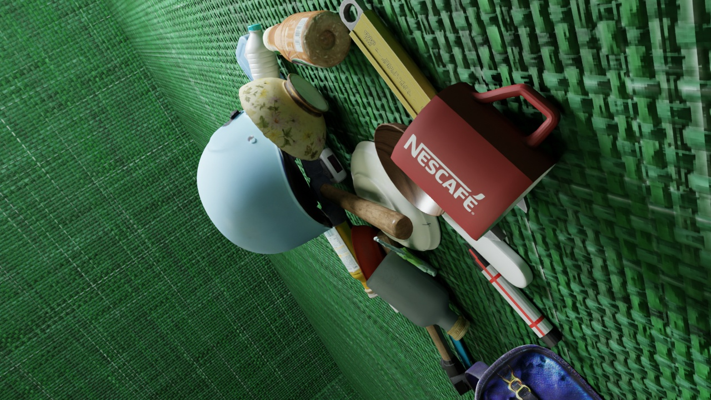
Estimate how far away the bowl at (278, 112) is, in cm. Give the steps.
Edges: (242, 107), (328, 107)
True size across the view ≈ 12.1 cm
Size in the image = 328 − 242 = 86 px
Focal length ≈ 510 px
Depth = focal length × true size ÷ size in the image = 510 × 12.1 ÷ 86 = 71.8 cm
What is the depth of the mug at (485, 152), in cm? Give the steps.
Edges: (536, 91), (432, 200)
True size across the view ≈ 11.9 cm
Size in the image = √((536 − 432)² + (200 − 91)²) = 151 px
Depth = focal length × true size ÷ size in the image = 510 × 11.9 ÷ 151 = 40.2 cm
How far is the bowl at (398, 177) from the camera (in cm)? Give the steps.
Edges: (385, 123), (425, 213)
True size across the view ≈ 10.9 cm
Size in the image = √((425 − 385)² + (213 − 123)²) = 98 px
Depth = focal length × true size ÷ size in the image = 510 × 10.9 ÷ 98 = 56.7 cm
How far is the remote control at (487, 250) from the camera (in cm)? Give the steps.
Edges: (446, 213), (525, 287)
True size across the view ≈ 12.0 cm
Size in the image = √((525 − 446)² + (287 − 213)²) = 108 px
Depth = focal length × true size ÷ size in the image = 510 × 12.0 ÷ 108 = 56.7 cm
